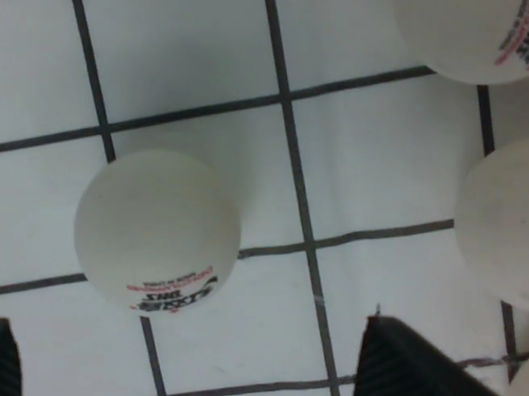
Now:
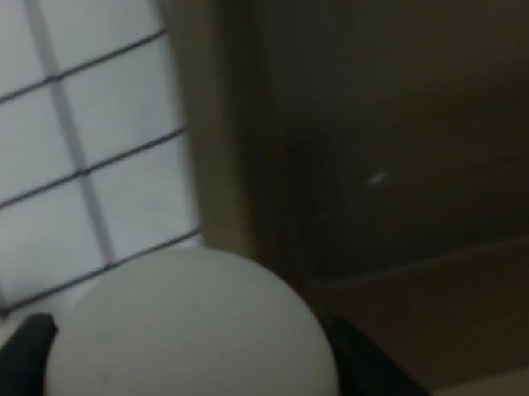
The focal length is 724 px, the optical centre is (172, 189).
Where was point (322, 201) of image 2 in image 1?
out of view
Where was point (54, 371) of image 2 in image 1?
on the gripper
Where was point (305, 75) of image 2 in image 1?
out of view
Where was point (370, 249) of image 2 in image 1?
out of view
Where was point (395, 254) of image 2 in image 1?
out of view
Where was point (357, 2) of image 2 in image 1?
out of view
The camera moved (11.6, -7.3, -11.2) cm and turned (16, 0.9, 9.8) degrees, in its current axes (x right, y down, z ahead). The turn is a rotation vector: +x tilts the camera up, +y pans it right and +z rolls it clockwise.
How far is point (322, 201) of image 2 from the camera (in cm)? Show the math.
Same point in image 1: out of view, so can't triangulate
Estimated depth ~ 28.7 cm
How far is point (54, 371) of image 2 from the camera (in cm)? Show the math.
Same point in image 1: it moves with the camera, so can't triangulate
Estimated depth ~ 9.2 cm
